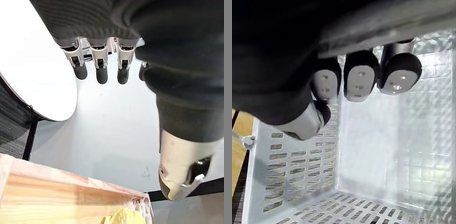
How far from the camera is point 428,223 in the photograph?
0.286 metres

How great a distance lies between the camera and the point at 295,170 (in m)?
0.293

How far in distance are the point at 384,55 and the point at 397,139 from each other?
277 mm

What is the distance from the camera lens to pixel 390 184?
13.58 inches

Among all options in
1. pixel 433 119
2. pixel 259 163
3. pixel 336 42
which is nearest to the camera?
pixel 336 42

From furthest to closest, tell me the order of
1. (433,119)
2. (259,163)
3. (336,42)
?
(433,119) > (259,163) > (336,42)

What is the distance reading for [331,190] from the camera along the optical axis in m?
0.360

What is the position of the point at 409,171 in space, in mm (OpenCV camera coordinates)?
(112, 104, 337)

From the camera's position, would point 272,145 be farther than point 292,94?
Yes

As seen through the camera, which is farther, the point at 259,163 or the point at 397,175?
the point at 397,175

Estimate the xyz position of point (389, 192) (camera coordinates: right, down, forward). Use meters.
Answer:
(0.081, 0.144, 0.342)

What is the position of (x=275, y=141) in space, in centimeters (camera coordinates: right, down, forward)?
(-10.2, 4.4, 26.1)

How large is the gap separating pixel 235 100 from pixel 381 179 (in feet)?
1.112

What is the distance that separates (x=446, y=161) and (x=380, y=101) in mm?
147

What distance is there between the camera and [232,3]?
3.9 centimetres

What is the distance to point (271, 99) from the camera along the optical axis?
64 millimetres

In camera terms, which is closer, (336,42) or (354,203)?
(336,42)

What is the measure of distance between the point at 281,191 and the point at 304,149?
0.242 feet

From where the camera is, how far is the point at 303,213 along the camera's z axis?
0.907 ft

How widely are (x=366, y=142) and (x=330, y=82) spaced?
0.299 metres

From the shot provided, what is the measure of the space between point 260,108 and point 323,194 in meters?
0.312

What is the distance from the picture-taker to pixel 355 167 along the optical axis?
14.77 inches

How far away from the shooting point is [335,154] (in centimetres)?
37.8
